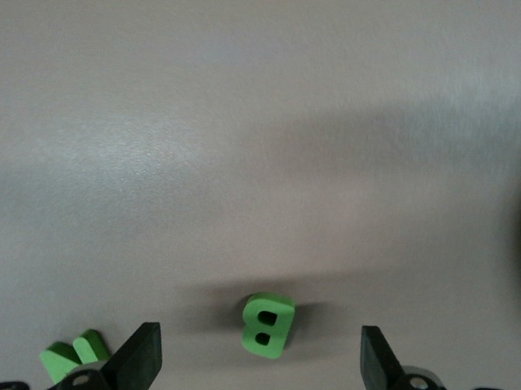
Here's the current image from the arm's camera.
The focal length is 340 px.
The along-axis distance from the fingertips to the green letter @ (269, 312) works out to 1.4 centimetres.
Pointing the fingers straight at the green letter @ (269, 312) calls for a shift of 0.3 centimetres to the right and 0.9 centimetres up.
